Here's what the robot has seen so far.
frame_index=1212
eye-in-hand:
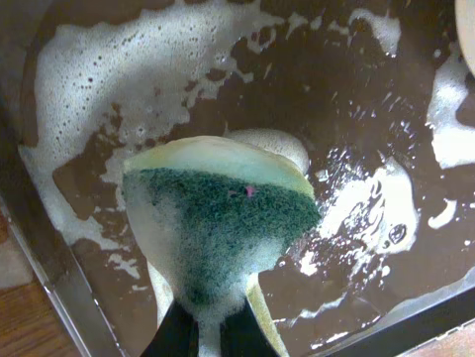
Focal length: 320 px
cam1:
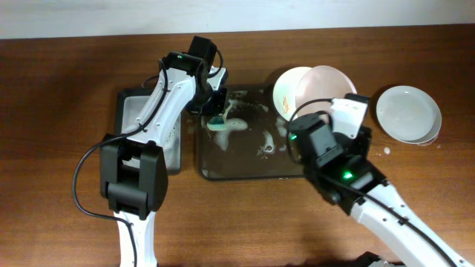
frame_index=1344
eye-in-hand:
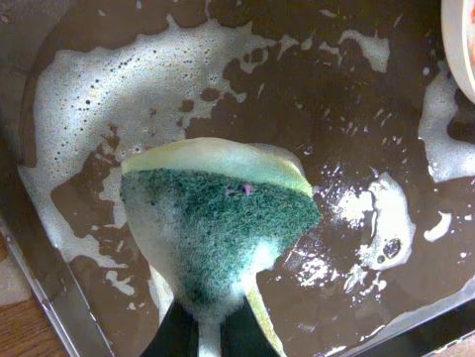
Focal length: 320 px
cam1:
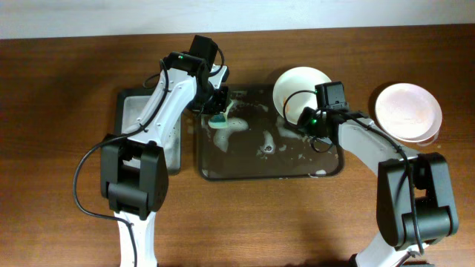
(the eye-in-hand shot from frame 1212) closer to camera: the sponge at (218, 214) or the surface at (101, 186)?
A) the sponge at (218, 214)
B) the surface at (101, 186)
A
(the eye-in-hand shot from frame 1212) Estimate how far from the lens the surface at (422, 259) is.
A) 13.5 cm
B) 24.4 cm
B
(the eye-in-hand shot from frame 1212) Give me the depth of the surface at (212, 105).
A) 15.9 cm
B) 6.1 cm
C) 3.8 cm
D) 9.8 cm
A
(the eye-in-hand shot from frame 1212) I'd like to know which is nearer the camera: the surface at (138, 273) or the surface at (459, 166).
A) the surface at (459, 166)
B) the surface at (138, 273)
B
